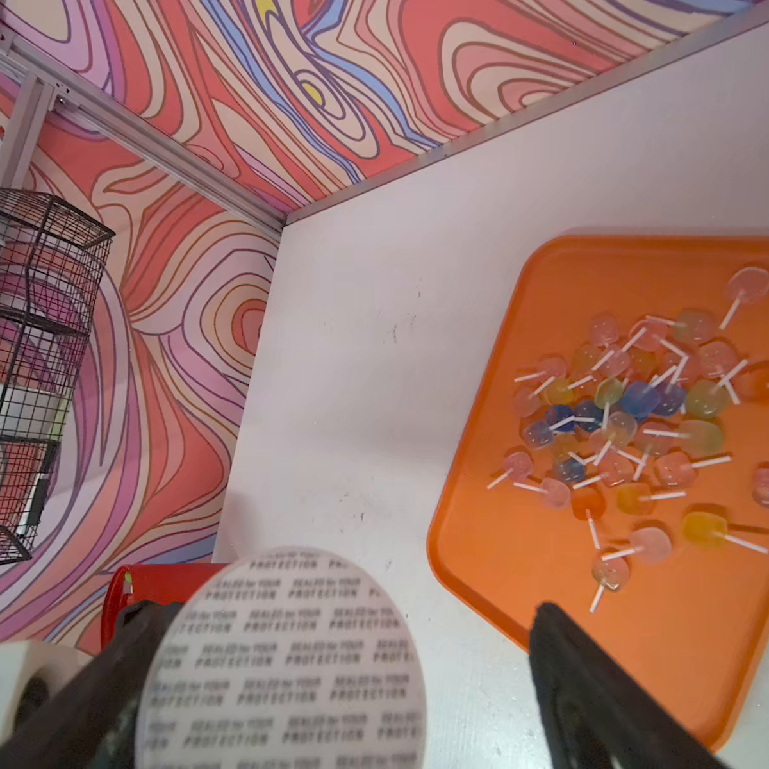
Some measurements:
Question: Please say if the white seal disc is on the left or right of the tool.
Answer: left

